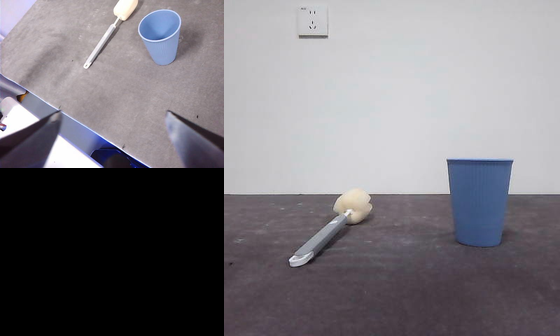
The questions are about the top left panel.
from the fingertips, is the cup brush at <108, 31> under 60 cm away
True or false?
True.
